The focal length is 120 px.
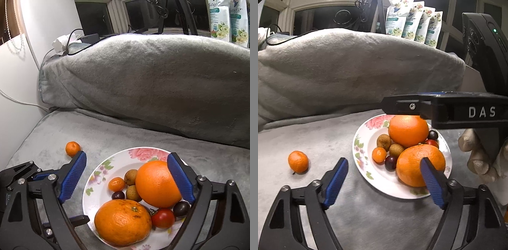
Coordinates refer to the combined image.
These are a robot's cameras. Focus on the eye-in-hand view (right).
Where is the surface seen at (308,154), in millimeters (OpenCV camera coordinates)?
(-139, 53, 182)

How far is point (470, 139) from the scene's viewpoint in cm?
10.6

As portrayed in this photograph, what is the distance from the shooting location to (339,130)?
0.238 meters

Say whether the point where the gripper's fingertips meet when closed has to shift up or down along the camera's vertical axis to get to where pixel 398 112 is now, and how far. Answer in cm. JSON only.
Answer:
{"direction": "up", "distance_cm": 5.0}

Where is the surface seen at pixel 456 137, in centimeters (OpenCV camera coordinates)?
(19.7, 3.3, 27.3)

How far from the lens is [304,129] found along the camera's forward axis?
0.737 feet

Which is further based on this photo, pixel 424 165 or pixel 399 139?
pixel 399 139

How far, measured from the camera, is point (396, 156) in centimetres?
19.3

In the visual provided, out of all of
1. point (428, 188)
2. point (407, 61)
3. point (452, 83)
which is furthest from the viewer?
point (452, 83)

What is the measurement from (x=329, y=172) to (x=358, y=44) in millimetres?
219

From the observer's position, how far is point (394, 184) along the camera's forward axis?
0.506 ft

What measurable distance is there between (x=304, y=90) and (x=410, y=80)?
26.1 centimetres

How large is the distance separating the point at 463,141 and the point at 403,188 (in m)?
0.101

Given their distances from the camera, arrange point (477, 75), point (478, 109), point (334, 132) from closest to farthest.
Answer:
point (478, 109)
point (334, 132)
point (477, 75)

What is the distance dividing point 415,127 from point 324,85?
0.634 ft

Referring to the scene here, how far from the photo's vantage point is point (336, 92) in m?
0.232

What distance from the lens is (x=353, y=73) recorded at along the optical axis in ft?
0.716

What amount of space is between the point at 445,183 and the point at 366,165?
11.8 centimetres

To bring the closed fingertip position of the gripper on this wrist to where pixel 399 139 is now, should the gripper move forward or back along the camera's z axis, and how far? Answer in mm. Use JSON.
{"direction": "forward", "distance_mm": 70}

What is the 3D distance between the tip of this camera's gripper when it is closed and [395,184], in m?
0.056

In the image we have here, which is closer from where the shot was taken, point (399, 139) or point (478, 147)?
point (478, 147)

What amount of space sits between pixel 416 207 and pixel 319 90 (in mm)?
274

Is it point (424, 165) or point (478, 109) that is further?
point (424, 165)

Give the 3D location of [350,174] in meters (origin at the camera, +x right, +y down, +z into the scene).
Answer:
(-0.051, 0.079, 0.172)

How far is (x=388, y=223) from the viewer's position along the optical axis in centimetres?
12.0

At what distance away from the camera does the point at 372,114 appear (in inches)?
11.71

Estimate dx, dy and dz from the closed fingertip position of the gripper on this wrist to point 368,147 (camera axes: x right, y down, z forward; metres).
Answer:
(-0.026, 0.001, 0.071)
